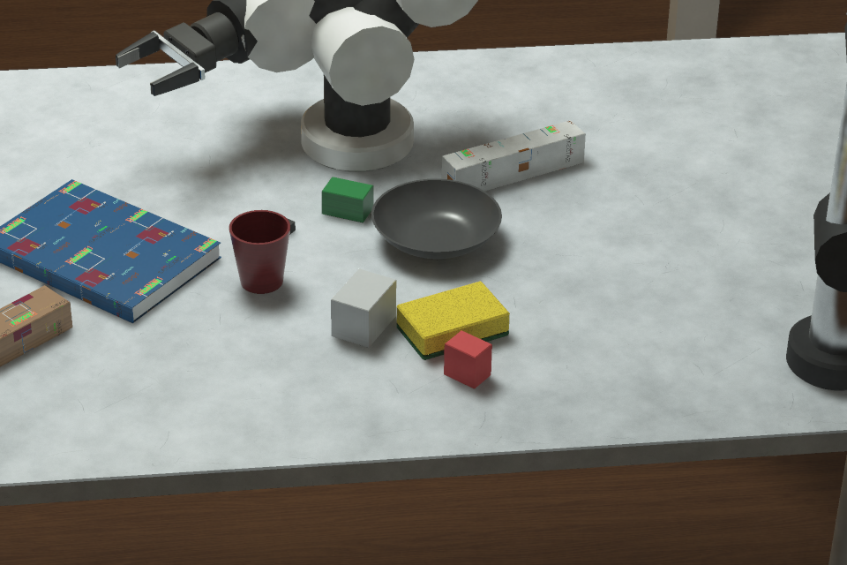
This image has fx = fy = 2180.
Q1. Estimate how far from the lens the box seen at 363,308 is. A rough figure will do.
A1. Its depth is about 8 feet.

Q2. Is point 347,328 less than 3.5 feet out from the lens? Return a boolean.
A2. False

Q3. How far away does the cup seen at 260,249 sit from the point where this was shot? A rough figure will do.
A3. That's 8 feet.

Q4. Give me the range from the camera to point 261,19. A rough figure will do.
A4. Estimated at 9 feet.

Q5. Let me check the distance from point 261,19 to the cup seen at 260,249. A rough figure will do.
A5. It comes to 1 foot.

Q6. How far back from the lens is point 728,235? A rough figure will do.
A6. I'd say 9 feet.

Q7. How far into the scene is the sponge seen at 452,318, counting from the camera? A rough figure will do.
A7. Looks like 8 feet.

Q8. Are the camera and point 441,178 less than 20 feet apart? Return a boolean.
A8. True

